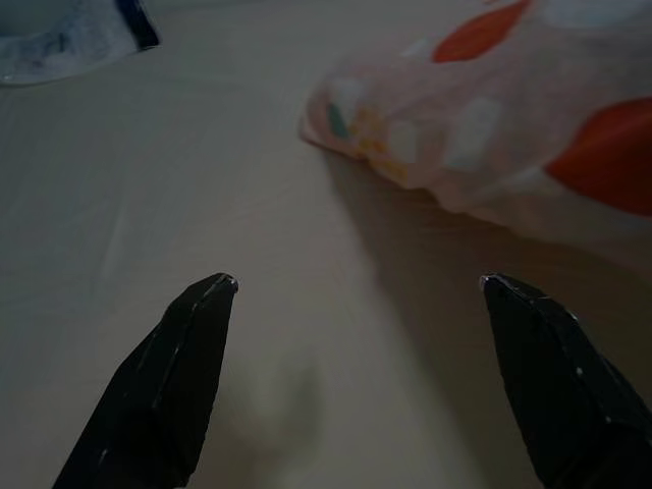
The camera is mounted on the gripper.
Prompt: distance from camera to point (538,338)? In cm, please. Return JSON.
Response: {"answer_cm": 8.2}

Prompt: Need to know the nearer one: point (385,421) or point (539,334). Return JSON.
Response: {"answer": "point (539,334)"}

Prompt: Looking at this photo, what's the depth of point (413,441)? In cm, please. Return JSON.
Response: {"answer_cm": 33.0}

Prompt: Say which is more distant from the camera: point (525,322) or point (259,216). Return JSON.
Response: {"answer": "point (259,216)"}

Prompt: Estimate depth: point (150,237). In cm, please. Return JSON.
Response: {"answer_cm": 49.2}

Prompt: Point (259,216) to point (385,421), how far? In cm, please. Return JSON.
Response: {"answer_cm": 25.8}

